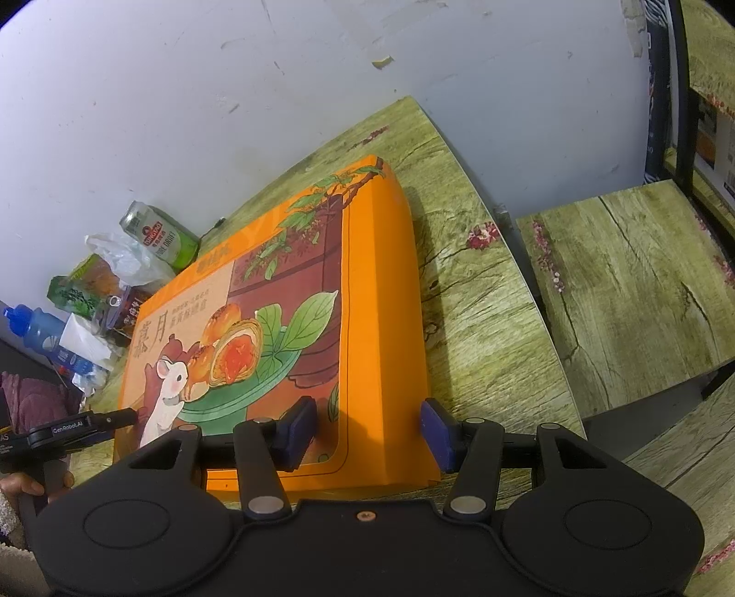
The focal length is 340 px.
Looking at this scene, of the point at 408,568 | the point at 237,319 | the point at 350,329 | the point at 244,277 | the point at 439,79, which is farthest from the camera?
the point at 439,79

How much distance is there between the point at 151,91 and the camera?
1.165 feet

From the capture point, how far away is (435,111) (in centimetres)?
45.9

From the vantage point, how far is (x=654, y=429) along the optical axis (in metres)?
0.37

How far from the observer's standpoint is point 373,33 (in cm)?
34.8

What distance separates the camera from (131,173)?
461 millimetres

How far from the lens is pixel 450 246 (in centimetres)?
25.8

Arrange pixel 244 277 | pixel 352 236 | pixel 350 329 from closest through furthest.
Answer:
pixel 350 329 < pixel 352 236 < pixel 244 277

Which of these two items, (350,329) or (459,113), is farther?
(459,113)

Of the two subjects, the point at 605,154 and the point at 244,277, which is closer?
the point at 244,277

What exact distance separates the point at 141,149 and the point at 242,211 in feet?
0.73

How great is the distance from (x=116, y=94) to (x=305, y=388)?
55.4cm

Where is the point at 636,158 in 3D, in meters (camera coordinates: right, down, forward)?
(0.572, -0.349, 0.503)

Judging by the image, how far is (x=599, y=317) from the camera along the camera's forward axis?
0.45 m

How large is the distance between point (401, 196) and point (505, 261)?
0.10m

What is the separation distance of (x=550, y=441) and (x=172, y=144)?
610 millimetres

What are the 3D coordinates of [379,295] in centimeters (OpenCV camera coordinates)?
(0.6, -1.4, 18.4)

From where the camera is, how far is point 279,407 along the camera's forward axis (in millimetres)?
186

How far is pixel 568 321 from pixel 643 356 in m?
0.14

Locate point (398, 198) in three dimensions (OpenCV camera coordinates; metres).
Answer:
(0.023, -0.095, 0.253)

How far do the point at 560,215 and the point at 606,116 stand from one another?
9.07 inches

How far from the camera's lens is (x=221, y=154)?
1.570 feet

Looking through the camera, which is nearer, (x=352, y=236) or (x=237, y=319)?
(x=352, y=236)
